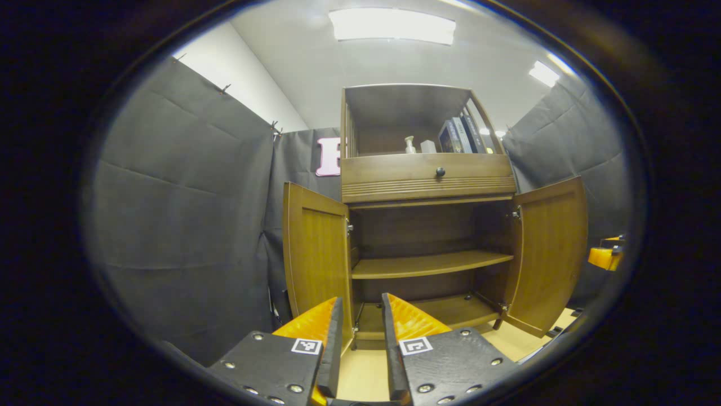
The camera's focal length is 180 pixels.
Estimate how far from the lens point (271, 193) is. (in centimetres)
About 75.3 cm.
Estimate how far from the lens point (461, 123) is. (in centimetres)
About 36.7 cm.
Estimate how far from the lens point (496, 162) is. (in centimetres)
About 30.0 cm.
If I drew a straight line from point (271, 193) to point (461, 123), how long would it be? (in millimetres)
About 786 mm apart.
